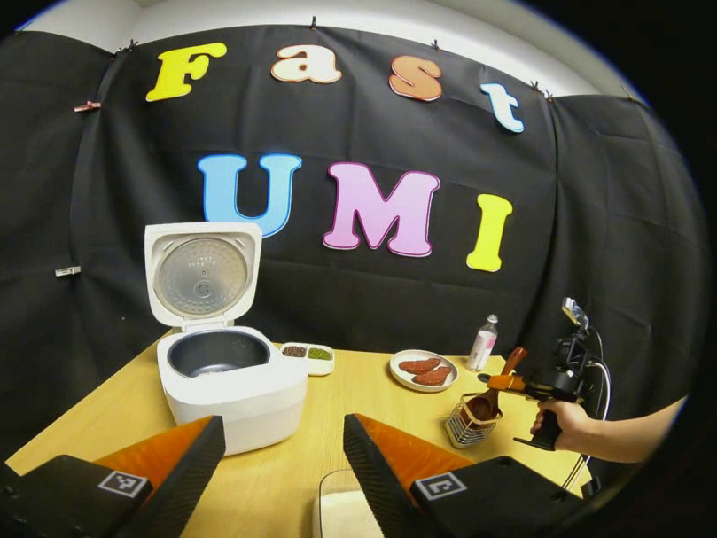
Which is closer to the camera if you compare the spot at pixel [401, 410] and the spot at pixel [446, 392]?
The spot at pixel [401, 410]
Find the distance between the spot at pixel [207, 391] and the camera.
313 mm
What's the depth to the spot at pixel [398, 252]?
902 mm
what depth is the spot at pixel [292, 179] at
816 mm
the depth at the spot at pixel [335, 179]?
838 mm
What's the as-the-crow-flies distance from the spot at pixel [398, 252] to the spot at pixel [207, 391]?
720 mm
